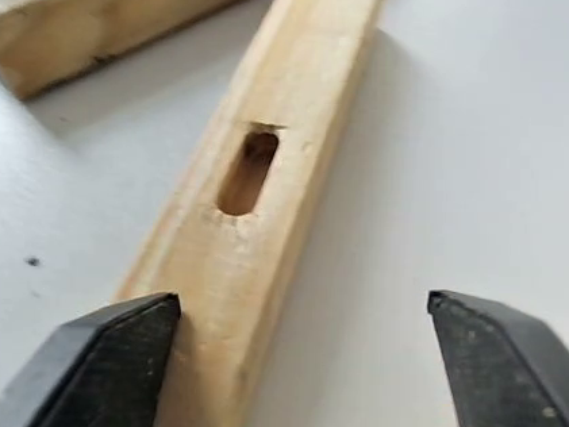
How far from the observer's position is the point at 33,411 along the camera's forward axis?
55mm

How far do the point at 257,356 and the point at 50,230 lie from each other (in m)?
0.071

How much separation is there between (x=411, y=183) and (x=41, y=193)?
114mm

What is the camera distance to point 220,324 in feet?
0.310

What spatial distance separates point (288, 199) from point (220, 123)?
32mm

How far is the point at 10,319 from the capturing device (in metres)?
0.108

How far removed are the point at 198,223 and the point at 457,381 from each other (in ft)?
0.239

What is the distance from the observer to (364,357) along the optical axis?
0.103 metres

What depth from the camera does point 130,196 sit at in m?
0.130

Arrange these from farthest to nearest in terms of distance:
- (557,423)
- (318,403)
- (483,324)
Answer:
(318,403)
(483,324)
(557,423)

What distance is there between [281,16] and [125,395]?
0.422ft

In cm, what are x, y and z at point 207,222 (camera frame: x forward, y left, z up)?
(10.9, 2.0, -0.3)

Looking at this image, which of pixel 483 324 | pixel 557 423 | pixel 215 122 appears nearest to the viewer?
pixel 557 423

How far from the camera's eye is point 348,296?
4.47 inches

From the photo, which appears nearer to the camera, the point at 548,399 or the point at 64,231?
the point at 548,399

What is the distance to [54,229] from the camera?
0.123 metres

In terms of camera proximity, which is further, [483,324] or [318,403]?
[318,403]

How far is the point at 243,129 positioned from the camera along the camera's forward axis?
125 millimetres

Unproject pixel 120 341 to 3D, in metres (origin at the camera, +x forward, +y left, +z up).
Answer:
(0.073, 0.029, -0.023)

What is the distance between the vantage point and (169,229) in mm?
109

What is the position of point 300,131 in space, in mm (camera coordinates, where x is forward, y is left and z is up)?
(124, -5, 23)

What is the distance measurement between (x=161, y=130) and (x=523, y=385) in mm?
128

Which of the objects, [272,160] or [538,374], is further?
[272,160]
